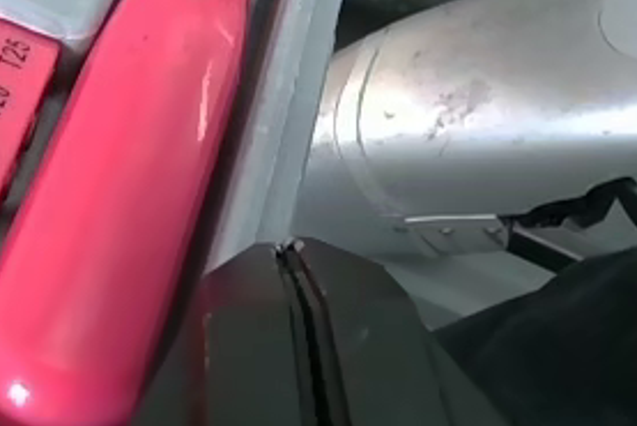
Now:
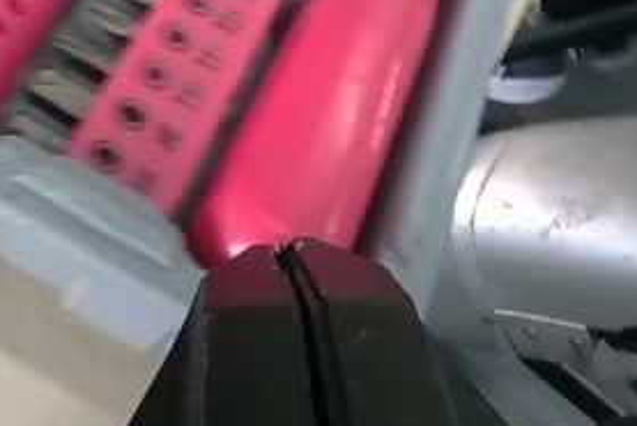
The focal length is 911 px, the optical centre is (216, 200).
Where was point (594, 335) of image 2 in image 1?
[506, 221]
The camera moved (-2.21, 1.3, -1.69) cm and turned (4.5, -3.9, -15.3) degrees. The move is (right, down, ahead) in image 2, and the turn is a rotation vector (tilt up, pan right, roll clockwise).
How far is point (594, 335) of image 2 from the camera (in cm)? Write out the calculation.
Same point in image 1: (506, 221)
Lens distortion: small
Corrected for the turn = (506, 221) rotated by (-4.5, 3.9, 15.3) degrees = (552, 380)
Parallax in y = 380 − 335 = 45 px
Pixels from centre = 380 − 200 = 180 px
Depth = (focal length × move down − pixels from centre × move ahead) / parallax = (911 × 1.3 − 180 × (-1.69)) / 45 = (1184.3 − (-304.2)) / 45 = 1488.5 / 45 = 33.1 cm
